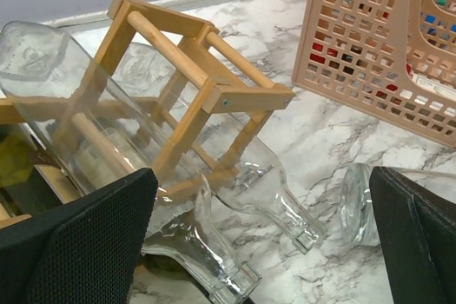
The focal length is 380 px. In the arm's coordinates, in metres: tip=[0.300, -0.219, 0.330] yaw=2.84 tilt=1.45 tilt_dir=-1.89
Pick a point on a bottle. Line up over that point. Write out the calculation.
Bottle: pixel (354, 196)
Spot straight below the gripper: (242, 302)
Gap right in the picture ~ 0.131 m
Gap up in the picture ~ 0.116 m
Picture right, in the arm's axes = (cos(yaw), sin(yaw)) = (cos(2.84), sin(2.84)) = (-0.955, 0.297)
Picture up, in the arm's axes = (-sin(yaw), cos(yaw)) = (-0.297, -0.955)
Move = gap right * picture right + gap up * picture up = 0.131 * (-0.955, 0.297) + 0.116 * (-0.297, -0.955) = (-0.160, -0.072) m
New position = tip + move = (0.300, -0.219) + (-0.160, -0.072) = (0.140, -0.291) m
Distance to move = sqrt((-0.160)**2 + (-0.072)**2) = 0.175 m
Lined up already (within 0.02 m)? 0.175 >= 0.02, so no
